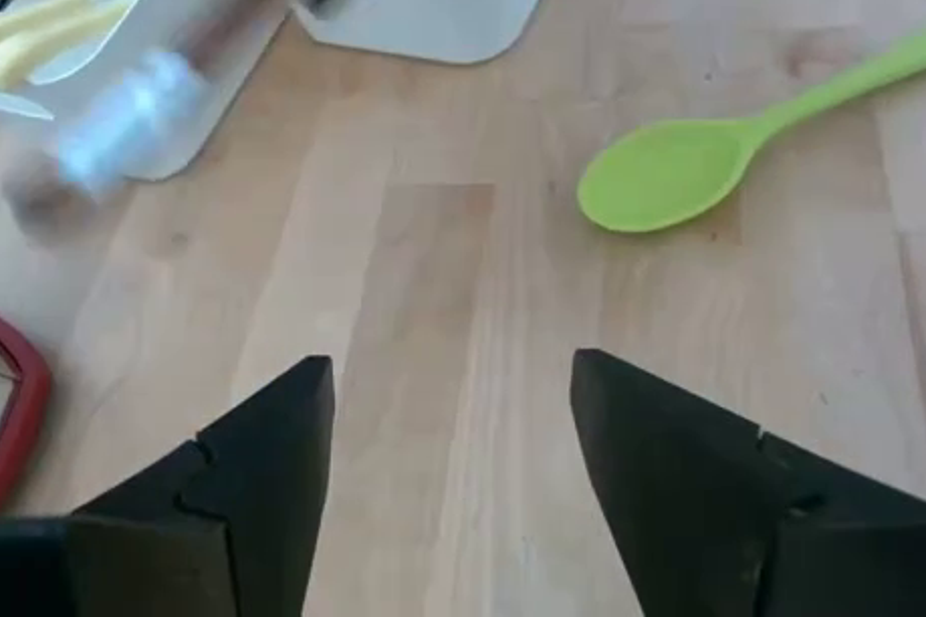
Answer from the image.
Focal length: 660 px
If the left and right halves of the photo were swapped, would the pale yellow handle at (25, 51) end up in the right half? yes
To spot the pale yellow handle near the beginning of an edge-to-edge sweep of the photo, should the sweep begin at the left or right edge? left
